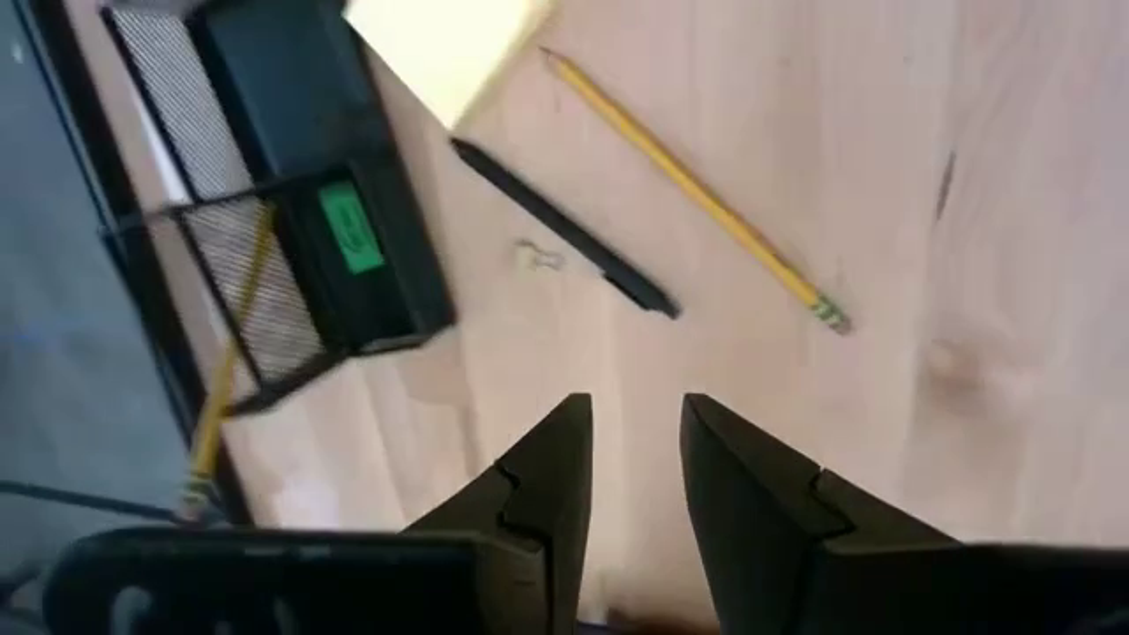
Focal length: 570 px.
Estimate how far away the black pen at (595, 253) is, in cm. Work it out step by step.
Real size ~ 14.4 cm
Opposite edges: (452, 139), (674, 317)
Apparent size = sqrt((674 - 452)**2 + (317 - 139)**2) = 285 px
Depth = focal length * real size / apparent size = 570 * 14.4 / 285 = 28.8 cm
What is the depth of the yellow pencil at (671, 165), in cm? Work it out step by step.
Real size ~ 19.1 cm
Opposite edges: (545, 49), (848, 330)
Apparent size = sqrt((848 - 545)**2 + (330 - 49)**2) = 413 px
Depth = focal length * real size / apparent size = 570 * 19.1 / 413 = 26.4 cm
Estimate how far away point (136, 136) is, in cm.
36.6
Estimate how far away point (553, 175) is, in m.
0.284
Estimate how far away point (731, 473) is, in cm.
7.7
